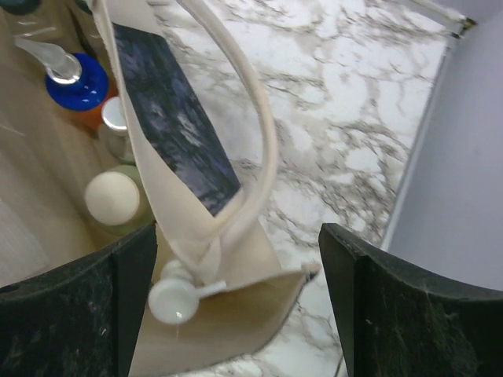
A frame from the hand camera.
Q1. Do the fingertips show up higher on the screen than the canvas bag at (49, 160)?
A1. No.

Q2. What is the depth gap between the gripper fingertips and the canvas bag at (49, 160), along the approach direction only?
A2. About 15.1 cm, forward only.

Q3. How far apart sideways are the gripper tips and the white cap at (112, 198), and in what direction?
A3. Maybe 11.4 cm left.

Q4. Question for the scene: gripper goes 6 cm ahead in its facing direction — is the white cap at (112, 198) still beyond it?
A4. yes

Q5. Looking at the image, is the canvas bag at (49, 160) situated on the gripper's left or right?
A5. Left, that's it.

